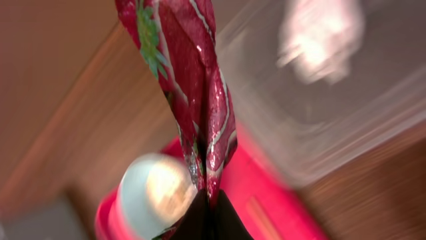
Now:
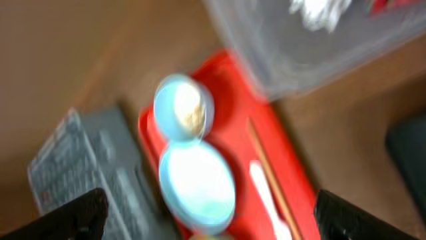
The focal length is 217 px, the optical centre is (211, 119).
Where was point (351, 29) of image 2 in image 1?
[359, 76]
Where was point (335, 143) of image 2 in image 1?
[372, 212]
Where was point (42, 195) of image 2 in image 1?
out of view
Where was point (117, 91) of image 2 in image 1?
[64, 172]
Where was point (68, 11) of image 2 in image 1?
out of view
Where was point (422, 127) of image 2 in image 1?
out of view
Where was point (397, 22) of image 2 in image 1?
[408, 66]
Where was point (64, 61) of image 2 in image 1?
out of view
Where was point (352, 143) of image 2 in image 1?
[393, 209]
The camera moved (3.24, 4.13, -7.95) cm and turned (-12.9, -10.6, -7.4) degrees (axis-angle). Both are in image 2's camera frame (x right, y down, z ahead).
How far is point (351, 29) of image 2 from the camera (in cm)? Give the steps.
Match in image 1: (359, 76)
Lens distortion: small
Corrected for the turn = (359, 76) rotated by (12.9, 10.6, 7.4) degrees = (451, 37)
Shift in x = 451 - 351 = 100 px
Pixels from centre = 451 - 211 = 240 px
Depth = (focal length × move right - pixels from centre × move ahead) / shift = (217 × 3.24 - 240 × (-7.95)) / 100 = (703.08 - (-1908)) / 100 = 2611.08 / 100 = 26.1 cm
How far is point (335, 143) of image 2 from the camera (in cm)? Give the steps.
Match in image 1: (372, 212)
Lens distortion: small
Corrected for the turn = (372, 212) rotated by (12.9, 10.6, 7.4) degrees = (414, 192)
Shift in x = 414 - 335 = 79 px
Pixels from centre = 414 - 211 = 203 px
Depth = (focal length × move right - pixels from centre × move ahead) / shift = (217 × 3.24 - 203 × (-7.95)) / 79 = (703.08 - (-1613.85)) / 79 = 2316.93 / 79 = 29.3 cm
